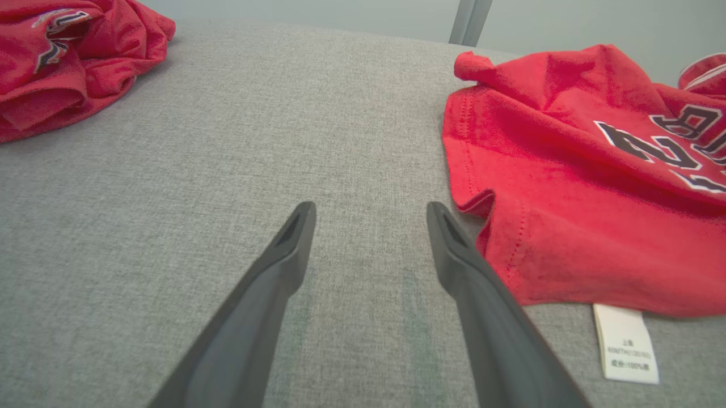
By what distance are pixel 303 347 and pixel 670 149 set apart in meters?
0.302

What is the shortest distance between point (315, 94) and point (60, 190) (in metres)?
0.168

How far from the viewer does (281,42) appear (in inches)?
11.21

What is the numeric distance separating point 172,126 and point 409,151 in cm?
16.0

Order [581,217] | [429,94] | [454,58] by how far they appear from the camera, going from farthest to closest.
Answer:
[454,58] → [429,94] → [581,217]

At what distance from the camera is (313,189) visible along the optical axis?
15.6cm

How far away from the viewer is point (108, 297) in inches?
4.49

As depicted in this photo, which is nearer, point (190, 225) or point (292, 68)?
point (190, 225)

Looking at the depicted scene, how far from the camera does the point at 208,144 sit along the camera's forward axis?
0.173 metres

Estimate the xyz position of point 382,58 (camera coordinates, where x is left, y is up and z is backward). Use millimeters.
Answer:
(-20, 138, -276)

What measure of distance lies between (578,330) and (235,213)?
17.4 centimetres

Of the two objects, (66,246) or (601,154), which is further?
(601,154)

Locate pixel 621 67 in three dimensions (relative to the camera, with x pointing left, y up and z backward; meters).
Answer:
(-0.233, 0.114, -0.235)

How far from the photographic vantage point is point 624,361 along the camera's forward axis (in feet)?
0.372

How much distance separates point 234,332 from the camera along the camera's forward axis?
0.061 meters

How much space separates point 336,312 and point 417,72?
0.225m

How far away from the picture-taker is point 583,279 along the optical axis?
0.378 ft

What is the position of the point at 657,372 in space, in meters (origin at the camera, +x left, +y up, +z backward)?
(-0.131, -0.079, -0.112)

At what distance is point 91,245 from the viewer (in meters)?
0.127

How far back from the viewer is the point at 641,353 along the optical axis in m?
0.116

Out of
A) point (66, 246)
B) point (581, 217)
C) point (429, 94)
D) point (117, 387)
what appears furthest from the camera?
point (429, 94)

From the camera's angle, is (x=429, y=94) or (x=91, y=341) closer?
(x=91, y=341)

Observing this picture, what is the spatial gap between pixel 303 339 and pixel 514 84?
196 millimetres
